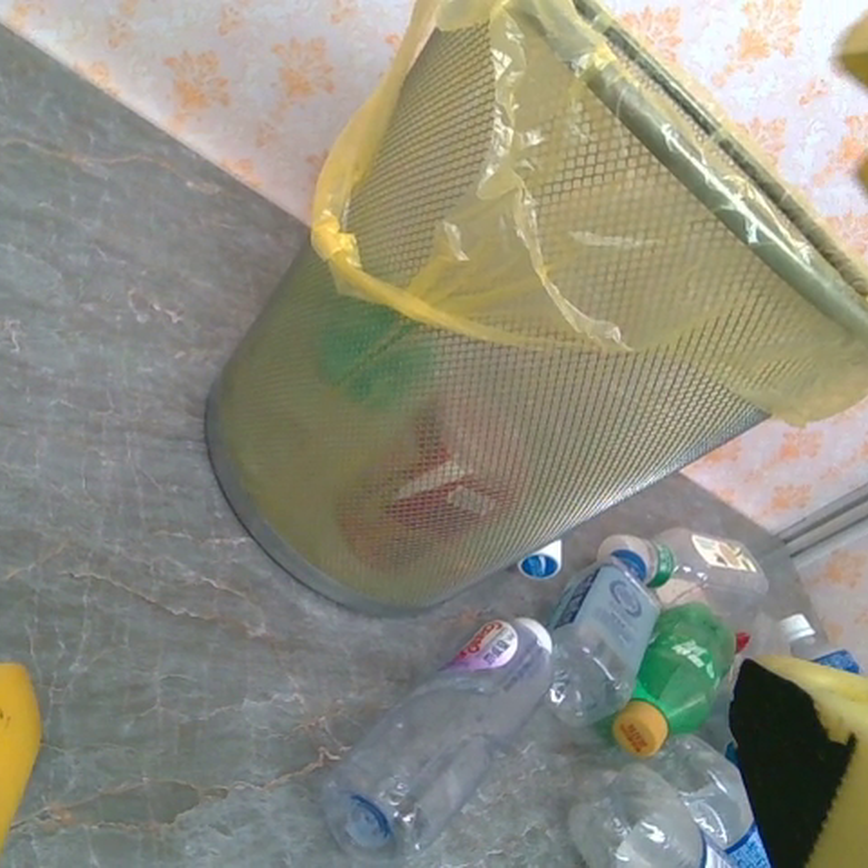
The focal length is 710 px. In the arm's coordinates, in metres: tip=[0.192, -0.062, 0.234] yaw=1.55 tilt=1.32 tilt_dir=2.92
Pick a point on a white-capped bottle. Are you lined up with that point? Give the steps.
White-capped bottle: at (630, 821)
Spot straight below the gripper: below the picture
Gap right in the picture: about 0.301 m
Gap up in the picture: about 0.085 m
Picture right, in the arm's axes = (cos(yaw), sin(yaw)) = (cos(1.55), sin(1.55)) = (0.021, 1.000)
Picture up, in the arm's axes = (-sin(yaw), cos(yaw)) = (-1.000, 0.021)
Move = gap right * picture right + gap up * picture up = 0.301 * (0.021, 1.000) + 0.085 * (-1.000, 0.021) = (-0.079, 0.303) m
Target = tip + move = (0.192, -0.062) + (-0.079, 0.303) = (0.113, 0.241) m
Length of the move = sqrt((-0.079)^2 + 0.303^2) = 0.313 m
Lined up (within 0.02 m)? 0.313 >= 0.02, so no
